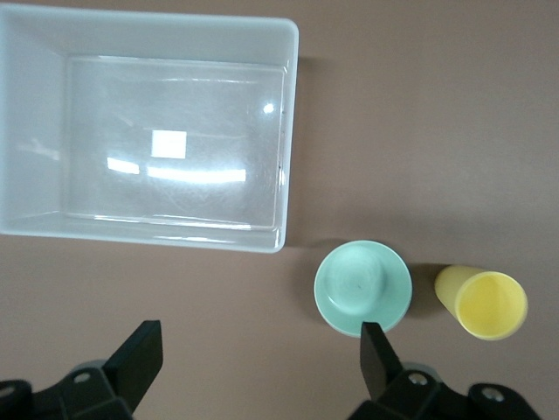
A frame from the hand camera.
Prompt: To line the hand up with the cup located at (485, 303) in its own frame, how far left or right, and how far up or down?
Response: 0.261 m right, 0.070 m down

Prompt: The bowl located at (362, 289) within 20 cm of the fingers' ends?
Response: No

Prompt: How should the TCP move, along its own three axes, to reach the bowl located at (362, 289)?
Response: 0.118 m right, 0.066 m down, 0.290 m forward

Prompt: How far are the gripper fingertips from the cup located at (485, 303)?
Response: Around 0.367 m

